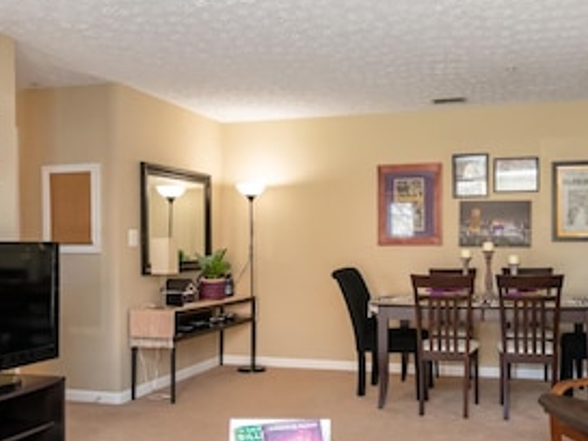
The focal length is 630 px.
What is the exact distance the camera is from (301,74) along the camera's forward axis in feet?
14.6

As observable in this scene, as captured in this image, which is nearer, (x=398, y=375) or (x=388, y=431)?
(x=388, y=431)

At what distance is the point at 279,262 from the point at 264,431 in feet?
14.1

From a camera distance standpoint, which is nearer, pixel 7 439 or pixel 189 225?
pixel 7 439

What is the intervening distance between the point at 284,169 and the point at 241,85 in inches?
54.1

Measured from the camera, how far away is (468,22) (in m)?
3.41

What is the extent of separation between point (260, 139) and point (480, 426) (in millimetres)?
3379

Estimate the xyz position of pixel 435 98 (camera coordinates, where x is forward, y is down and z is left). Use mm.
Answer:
(5106, -971, -1154)

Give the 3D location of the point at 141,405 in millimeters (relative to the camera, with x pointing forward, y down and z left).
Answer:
(4508, 1322, 1069)

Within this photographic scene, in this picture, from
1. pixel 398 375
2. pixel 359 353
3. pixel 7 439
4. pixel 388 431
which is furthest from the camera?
pixel 398 375

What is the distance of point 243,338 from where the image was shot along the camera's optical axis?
6.04 metres

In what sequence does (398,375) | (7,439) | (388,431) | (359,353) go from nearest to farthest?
(7,439)
(388,431)
(359,353)
(398,375)

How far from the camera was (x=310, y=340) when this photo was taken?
5.84 metres

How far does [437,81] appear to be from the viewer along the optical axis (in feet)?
15.1

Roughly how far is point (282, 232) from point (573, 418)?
3612mm

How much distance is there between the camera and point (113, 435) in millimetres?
3790

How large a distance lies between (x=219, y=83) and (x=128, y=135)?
0.79 meters

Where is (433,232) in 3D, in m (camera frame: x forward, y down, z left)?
(5.53, 0.11, -1.24)

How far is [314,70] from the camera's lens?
4.33 metres

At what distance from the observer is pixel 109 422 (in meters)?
4.08

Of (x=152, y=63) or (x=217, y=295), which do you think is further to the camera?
(x=217, y=295)

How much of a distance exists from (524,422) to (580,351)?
0.66 m

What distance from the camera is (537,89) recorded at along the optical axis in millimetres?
4805
